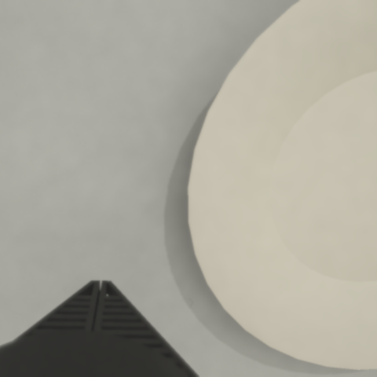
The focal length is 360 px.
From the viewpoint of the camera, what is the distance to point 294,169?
0.142 metres

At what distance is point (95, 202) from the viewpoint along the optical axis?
0.453 ft

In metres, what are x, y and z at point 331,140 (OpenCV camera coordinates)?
(0.051, -0.017, 0.141)

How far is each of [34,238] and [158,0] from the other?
99 mm

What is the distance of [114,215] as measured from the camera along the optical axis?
0.462ft

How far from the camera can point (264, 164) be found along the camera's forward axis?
0.137 m

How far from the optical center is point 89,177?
0.135 m

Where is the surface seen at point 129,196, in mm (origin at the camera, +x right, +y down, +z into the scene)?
(-23, 3, 139)

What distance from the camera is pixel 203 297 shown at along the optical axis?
0.157m

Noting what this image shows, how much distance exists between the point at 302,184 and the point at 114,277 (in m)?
0.083

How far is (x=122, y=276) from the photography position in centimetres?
14.9

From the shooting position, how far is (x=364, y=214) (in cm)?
15.2

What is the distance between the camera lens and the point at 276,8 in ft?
0.422

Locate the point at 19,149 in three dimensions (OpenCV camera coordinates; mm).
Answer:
(-63, -15, 128)
